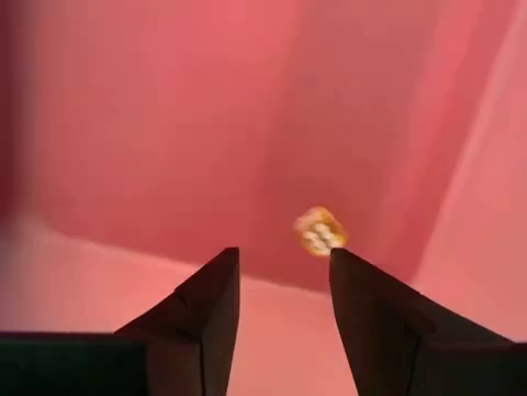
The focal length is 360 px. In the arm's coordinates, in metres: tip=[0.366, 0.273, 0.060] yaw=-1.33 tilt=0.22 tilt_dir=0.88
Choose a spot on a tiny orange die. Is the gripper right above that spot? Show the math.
Tiny orange die: pixel (320, 233)
Where the gripper would land: (287, 225)
Gap right in the image ≈ 0.015 m
Gap up in the image ≈ -0.004 m
Image right, in the arm's axes = (cos(yaw), sin(yaw)) = (cos(-1.33), sin(-1.33)) = (0.238, -0.971)
Image up, in the arm's axes = (-sin(yaw), cos(yaw)) = (0.971, 0.238)
Move = gap right · image right + gap up · image up = 0.015 · (0.238, -0.971) + (-0.004) · (0.971, 0.238) = (0.000, -0.016) m
Target = tip + move = (0.366, 0.273) + (0.000, -0.016) = (0.366, 0.257) m
Distance to move = √(0.000² + (-0.016)²) = 0.016 m
Lined up (within 0.02 m)? 0.016 < 0.02, so yes
